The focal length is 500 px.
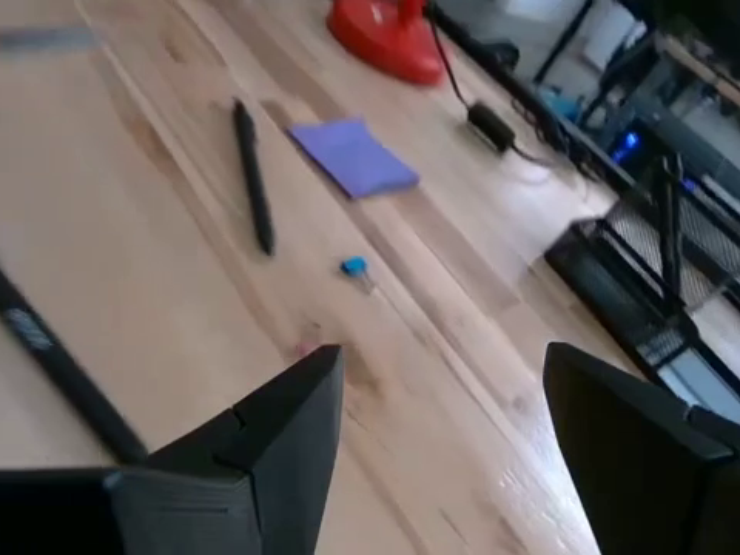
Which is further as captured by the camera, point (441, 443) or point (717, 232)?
point (717, 232)

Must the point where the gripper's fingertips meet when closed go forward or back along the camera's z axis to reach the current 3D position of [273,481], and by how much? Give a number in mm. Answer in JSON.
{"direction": "back", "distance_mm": 43}

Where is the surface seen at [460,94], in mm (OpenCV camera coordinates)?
(106, -213, 578)

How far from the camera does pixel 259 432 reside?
0.220 feet

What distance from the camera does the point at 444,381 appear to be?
0.872 ft

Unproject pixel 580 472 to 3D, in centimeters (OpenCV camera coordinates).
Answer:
(3.8, 3.5, 8.7)

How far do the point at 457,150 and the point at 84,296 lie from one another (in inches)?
13.86

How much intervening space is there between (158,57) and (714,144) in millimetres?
3531

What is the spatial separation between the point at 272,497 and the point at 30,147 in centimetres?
26.4

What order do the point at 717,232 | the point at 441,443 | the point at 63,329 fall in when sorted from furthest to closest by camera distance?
the point at 717,232 → the point at 441,443 → the point at 63,329

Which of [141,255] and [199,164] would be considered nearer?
[141,255]

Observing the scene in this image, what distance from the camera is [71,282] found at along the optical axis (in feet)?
0.71

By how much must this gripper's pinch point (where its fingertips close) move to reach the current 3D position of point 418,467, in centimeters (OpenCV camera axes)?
(0.4, 6.7, 11.6)

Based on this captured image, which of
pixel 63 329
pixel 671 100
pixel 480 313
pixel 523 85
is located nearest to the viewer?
pixel 63 329

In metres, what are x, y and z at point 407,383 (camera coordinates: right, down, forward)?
(0.020, 0.054, 0.254)

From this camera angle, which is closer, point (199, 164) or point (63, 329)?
point (63, 329)

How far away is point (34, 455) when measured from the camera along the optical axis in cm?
16.9

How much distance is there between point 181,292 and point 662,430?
0.21m

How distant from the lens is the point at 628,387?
7.9cm

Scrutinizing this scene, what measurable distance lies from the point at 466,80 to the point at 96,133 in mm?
464

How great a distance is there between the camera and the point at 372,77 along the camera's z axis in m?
0.50

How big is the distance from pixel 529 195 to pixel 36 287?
1.318 feet

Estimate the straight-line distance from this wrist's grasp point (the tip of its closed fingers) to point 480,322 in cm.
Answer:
21.1

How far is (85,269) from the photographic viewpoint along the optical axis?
223 millimetres

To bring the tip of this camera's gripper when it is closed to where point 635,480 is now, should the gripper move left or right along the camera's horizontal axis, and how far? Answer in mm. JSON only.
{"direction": "right", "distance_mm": 20}

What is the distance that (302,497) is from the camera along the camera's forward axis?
77mm

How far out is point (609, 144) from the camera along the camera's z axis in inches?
117.92
